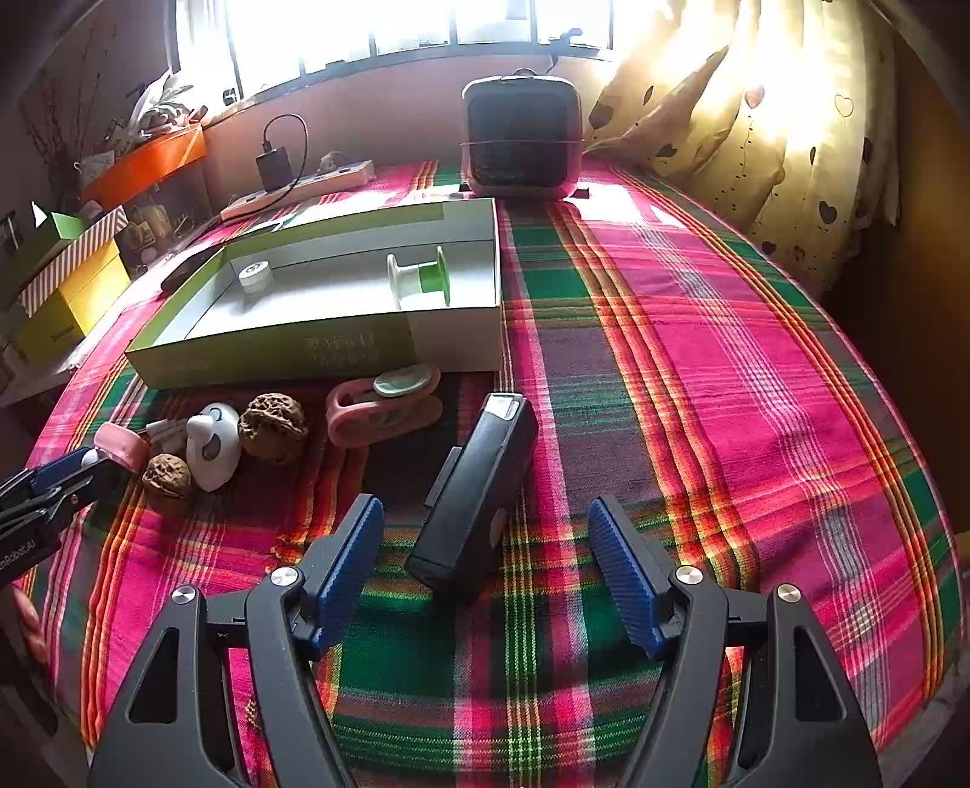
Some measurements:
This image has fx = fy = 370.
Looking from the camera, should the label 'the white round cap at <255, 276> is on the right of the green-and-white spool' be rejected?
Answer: Yes
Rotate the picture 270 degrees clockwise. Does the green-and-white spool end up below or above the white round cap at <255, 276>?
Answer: Above
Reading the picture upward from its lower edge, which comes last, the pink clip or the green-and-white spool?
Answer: The green-and-white spool
